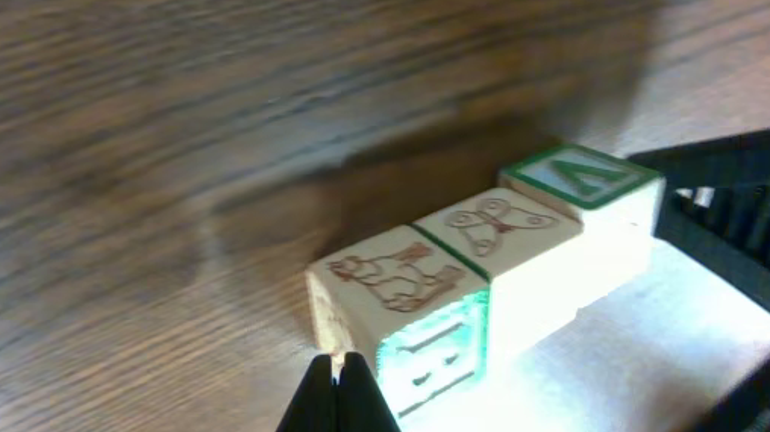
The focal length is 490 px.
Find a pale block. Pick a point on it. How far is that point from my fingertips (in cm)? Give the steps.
Where the fingertips would meet: at (337, 380), depth ~ 9.5 cm
Pale block: at (399, 297), depth ~ 10.1 cm
Ahead = object depth - fingertip depth = 10.1 - 9.5 = 0.6 cm
Right of the fingertips ~ 1.3 cm
Down from the fingertips ~ -1.5 cm
Distance = sqrt(ahead**2 + right**2 + down**2) = sqrt(0.6**2 + 1.3**2 + (-1.5)**2) = 2.1 cm
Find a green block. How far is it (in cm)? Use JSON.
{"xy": [572, 172], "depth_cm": 12.9}
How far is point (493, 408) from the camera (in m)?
0.193
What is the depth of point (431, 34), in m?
0.108
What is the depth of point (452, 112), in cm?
12.0
